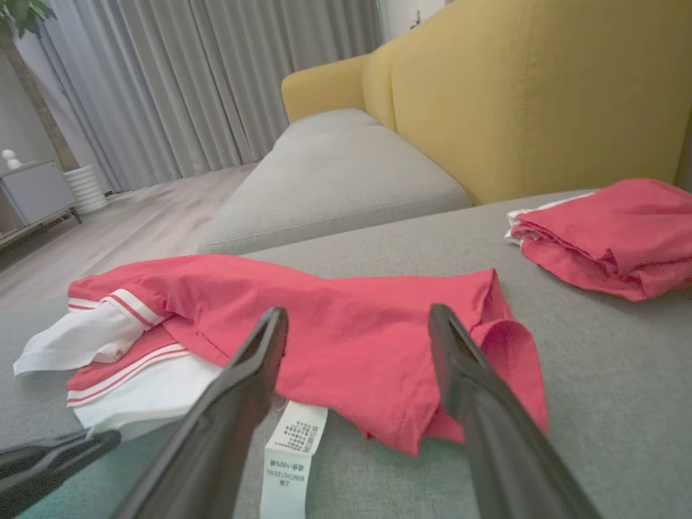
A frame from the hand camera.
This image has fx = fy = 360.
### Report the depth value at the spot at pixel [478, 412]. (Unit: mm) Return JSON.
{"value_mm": 69}

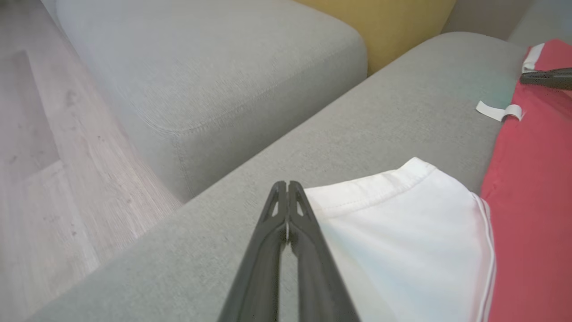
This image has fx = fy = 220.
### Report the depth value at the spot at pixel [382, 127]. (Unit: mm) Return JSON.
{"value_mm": 275}

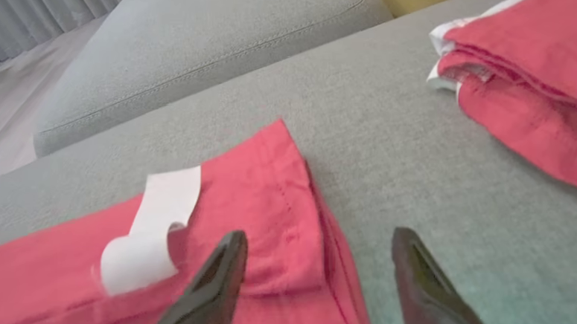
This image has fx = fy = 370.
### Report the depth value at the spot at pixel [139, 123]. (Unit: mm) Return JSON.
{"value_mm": 309}

